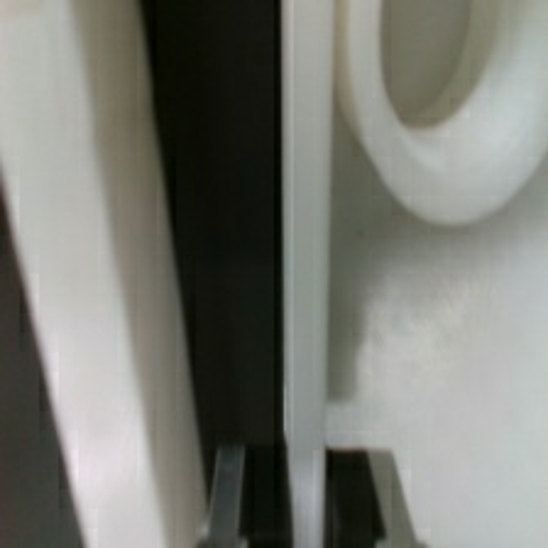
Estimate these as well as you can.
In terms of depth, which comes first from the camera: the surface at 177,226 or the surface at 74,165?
the surface at 74,165
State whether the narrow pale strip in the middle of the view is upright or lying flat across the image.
upright
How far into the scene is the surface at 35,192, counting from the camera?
approximately 7.9 centimeters
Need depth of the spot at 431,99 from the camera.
approximately 10.0 centimeters
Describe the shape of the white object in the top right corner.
a rounded ring or loop
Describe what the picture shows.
A blurry close-up shows pale panels or edges with a dark gap between them, a white ring-like object at the top right, and dark gripper tips at the bottom.
